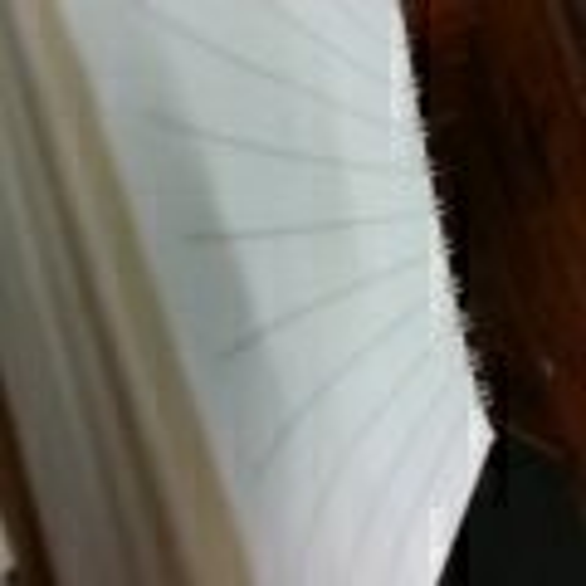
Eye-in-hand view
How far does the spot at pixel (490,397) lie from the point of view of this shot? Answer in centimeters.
36.6

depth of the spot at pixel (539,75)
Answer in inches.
9.1

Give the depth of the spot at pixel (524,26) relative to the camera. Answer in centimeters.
23.2

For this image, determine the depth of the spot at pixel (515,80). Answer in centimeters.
25.3

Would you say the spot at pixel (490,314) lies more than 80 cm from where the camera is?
No.

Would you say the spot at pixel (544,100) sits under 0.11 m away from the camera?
No.

